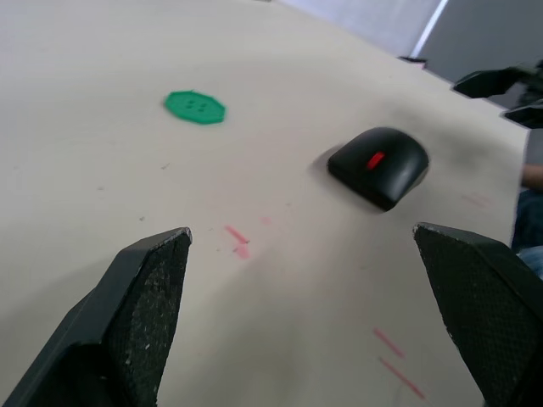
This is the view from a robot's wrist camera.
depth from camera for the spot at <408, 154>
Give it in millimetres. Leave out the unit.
256
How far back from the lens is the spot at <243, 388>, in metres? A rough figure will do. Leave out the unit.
0.11
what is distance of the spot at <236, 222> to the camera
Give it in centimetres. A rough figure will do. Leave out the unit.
18
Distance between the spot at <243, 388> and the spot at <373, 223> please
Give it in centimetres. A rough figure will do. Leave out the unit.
14
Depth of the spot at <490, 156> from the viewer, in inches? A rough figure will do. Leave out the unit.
16
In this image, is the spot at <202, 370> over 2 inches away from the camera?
Yes
